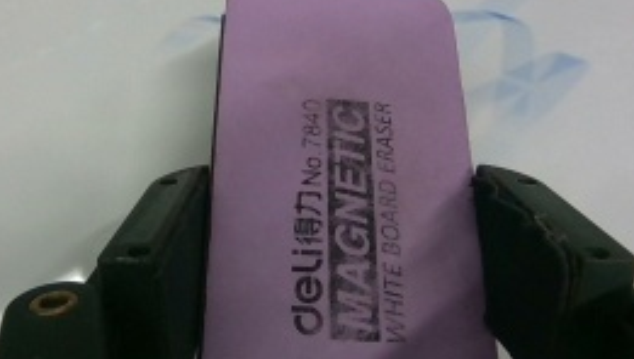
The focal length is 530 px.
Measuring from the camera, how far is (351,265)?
8.4cm

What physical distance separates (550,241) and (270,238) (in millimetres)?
40

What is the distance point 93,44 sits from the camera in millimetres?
144

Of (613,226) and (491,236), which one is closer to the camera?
(491,236)

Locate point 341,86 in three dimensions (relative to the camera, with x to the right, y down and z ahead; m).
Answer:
(0.004, -0.017, 0.097)

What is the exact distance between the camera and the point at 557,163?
0.140m

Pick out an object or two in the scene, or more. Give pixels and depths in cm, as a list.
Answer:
- purple eraser [348, 263]: 8.4 cm

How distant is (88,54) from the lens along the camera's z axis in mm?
143

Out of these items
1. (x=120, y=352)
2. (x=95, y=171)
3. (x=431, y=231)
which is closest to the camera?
(x=120, y=352)

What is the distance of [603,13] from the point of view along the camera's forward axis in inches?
6.35

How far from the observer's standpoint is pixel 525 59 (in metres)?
0.153

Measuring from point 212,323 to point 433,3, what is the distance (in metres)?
0.075

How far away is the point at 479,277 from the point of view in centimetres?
8.7

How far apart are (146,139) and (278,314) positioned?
73 mm

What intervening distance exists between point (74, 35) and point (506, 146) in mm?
122

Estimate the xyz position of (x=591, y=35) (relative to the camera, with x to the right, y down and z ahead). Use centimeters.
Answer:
(8.0, -4.2, 15.8)

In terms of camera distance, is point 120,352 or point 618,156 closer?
point 120,352

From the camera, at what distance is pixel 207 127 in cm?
13.7
